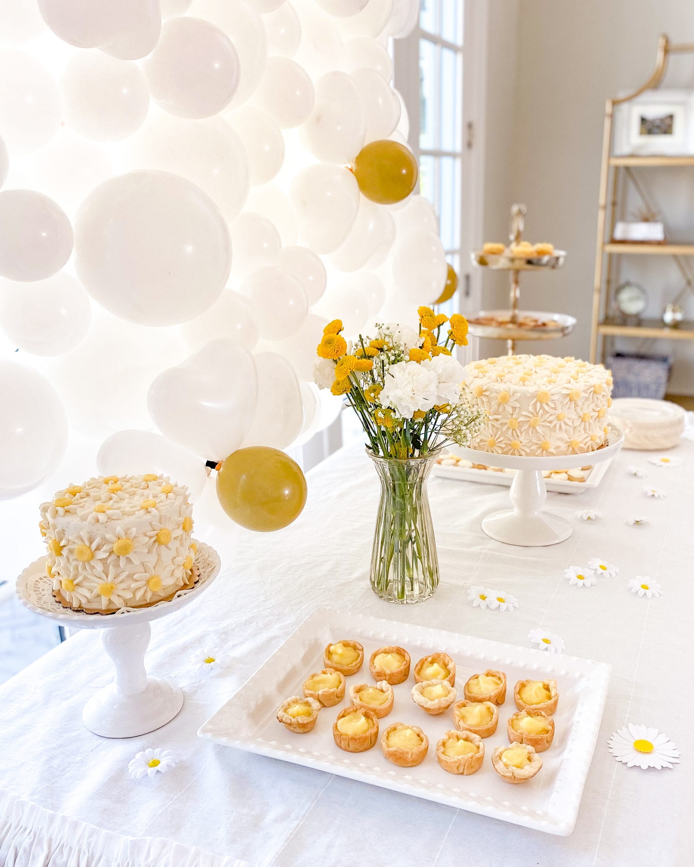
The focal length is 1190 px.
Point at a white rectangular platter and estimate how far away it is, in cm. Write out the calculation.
Pixel: (423, 779)
Opposite edges: (229, 699), (593, 747)
Size in pixels = √((593 - 229)² + (747 - 699)²) = 367 px
Actual size ≈ 37.2 cm
Depth = focal length · actual size / size in pixels = 1190 · 37.2 / 367 = 120.6 cm
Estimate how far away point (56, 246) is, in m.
1.245
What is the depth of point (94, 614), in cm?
116.3
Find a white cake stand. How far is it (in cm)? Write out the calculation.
Pixel: (124, 651)
Opposite edges: (44, 557), (155, 727)
Size in pixels = √((155 - 44)² + (727 - 557)²) = 203 px
Actual size ≈ 21.0 cm
Depth = focal length · actual size / size in pixels = 1190 · 21.0 / 203 = 123.1 cm
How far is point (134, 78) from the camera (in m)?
1.326
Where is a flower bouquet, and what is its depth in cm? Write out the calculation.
Pixel: (403, 432)
Opposite edges: (397, 325), (410, 601)
Size in pixels = √((410 - 397)² + (601 - 325)²) = 276 px
Actual size ≈ 32.1 cm
Depth = focal length · actual size / size in pixels = 1190 · 32.1 / 276 = 138.4 cm
